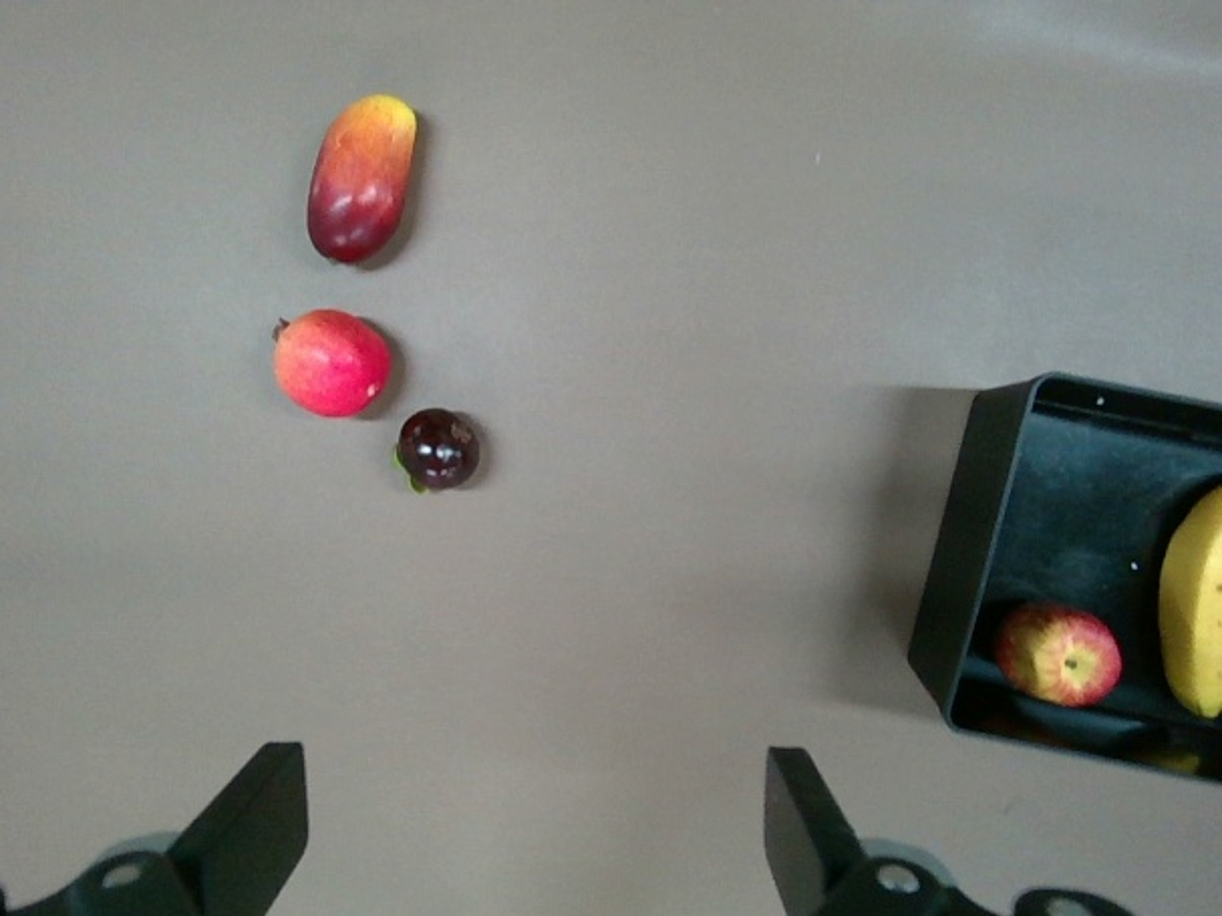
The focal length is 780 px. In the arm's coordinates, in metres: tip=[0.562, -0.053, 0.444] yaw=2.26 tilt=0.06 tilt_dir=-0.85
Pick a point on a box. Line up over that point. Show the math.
Box: pixel (971, 566)
Where the gripper would land: (606, 519)
Offset right in the picture ≈ 0.248 m
Offset up in the picture ≈ -0.024 m
Picture right, in the arm's axes = (cos(yaw), sin(yaw)) = (cos(2.26), sin(2.26)) = (-0.636, 0.772)
Picture up, in the arm's axes = (-sin(yaw), cos(yaw)) = (-0.772, -0.636)
Move = offset right × picture right + offset up × picture up = 0.248 × (-0.636, 0.772) + (-0.024) × (-0.772, -0.636) = (-0.139, 0.207) m
Goal = tip + move = (0.562, -0.053) + (-0.139, 0.207) = (0.423, 0.154) m
Distance to move = √((-0.139)² + 0.207²) = 0.249 m
Lined up before moving (within 0.02 m)? 0.249 ≥ 0.02, so no
